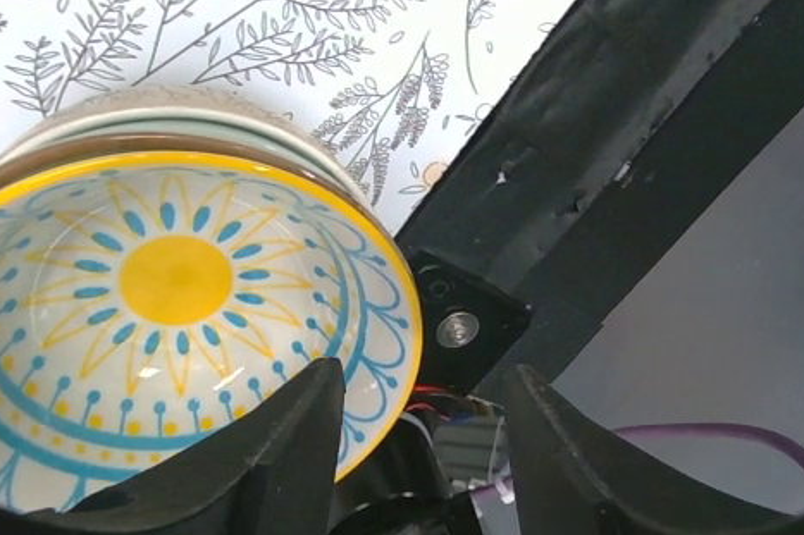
Q: Approach-axis distance from fingertips to the bowl at pixel (117, 303), please.
A: 37 mm
Q: Is the bowl at pixel (117, 303) on the gripper's right or left side?
A: Left
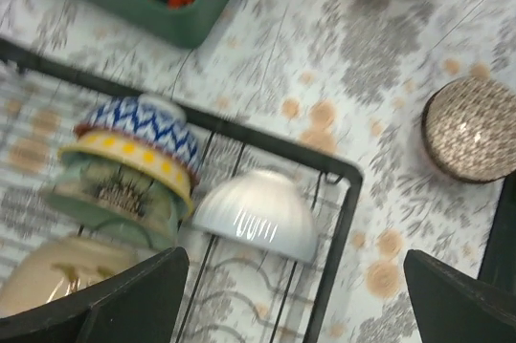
Q: Approach-axis distance from fingertips to the white bowl at pixel (256, 208), please.
A: 111 mm
Q: Is the yellow-rimmed bowl at pixel (102, 143) on the gripper's right or left side?
A: Left
